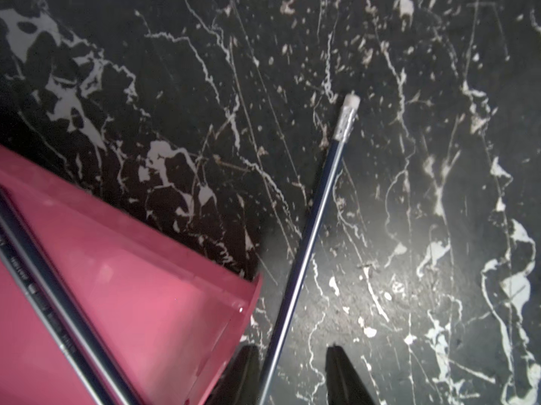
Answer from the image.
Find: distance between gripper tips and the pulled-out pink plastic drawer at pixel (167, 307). 0.086 m
